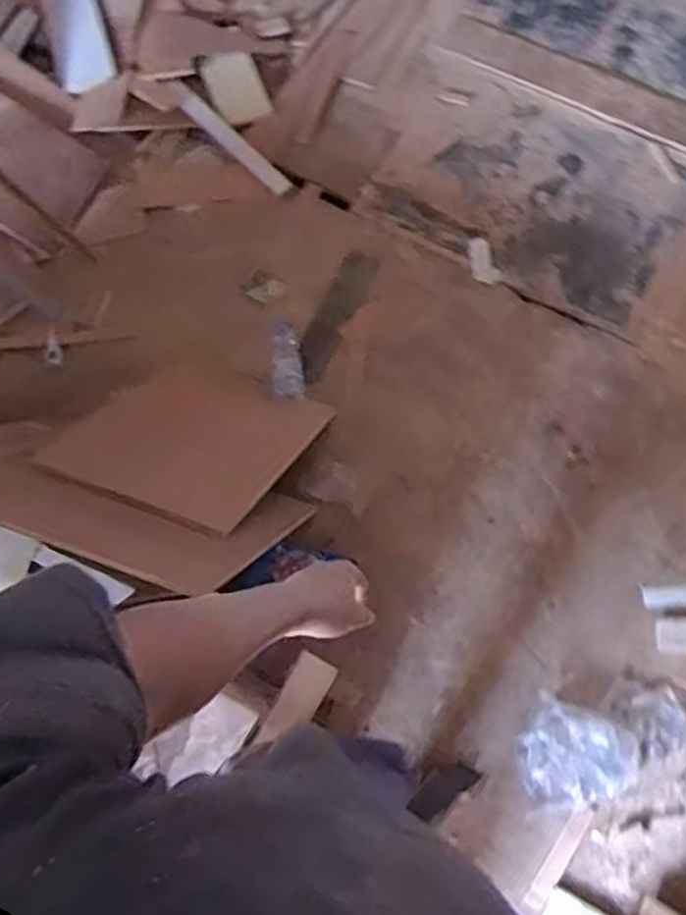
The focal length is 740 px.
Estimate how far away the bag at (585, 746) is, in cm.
142.3
